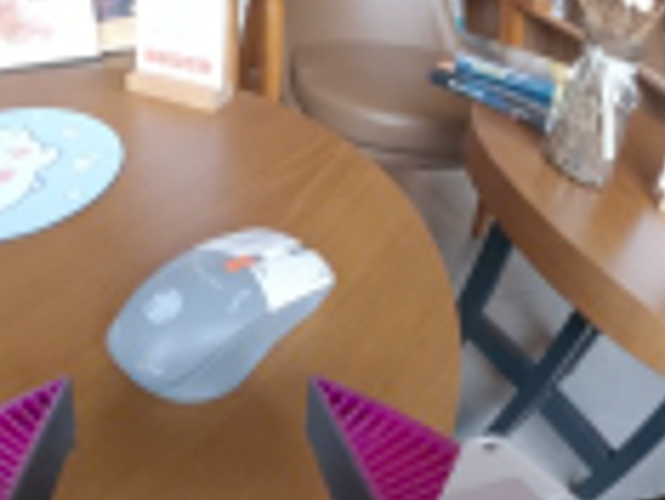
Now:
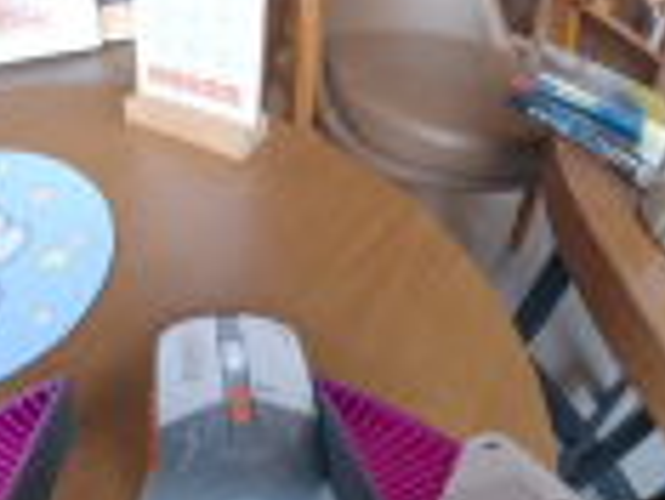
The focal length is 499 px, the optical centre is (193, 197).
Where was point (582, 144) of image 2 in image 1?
[495, 107]
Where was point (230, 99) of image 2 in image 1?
[203, 69]
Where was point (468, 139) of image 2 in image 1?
[411, 120]
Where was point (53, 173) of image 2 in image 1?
[75, 119]
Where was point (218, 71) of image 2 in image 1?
[196, 50]
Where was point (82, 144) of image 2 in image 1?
[96, 104]
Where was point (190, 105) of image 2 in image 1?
[175, 76]
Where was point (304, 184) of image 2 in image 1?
[257, 125]
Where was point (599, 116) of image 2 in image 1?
[514, 86]
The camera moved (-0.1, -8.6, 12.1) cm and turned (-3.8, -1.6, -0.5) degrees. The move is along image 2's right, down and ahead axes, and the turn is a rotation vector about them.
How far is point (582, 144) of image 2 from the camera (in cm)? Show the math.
In image 1: (495, 107)
Lens distortion: too large to triangulate
Depth by eye ≈ 36.9 cm
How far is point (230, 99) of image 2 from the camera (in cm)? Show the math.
In image 1: (203, 69)
Lens distortion: small
With the camera's turn undone = (203, 69) rotated by (3.8, 1.6, 0.5) degrees = (219, 33)
Shift in y = 33 - 99 = -66 px
Pixels from centre = 33 - 197 = -164 px
Depth = (focal length · move down - pixels from centre · move ahead) / shift = (499 · (-8.6) - (-164) · 12.1) / (-66) = (-4291.4 - (-1984.4)) / (-66) = -2307 / (-66) = 35.0 cm
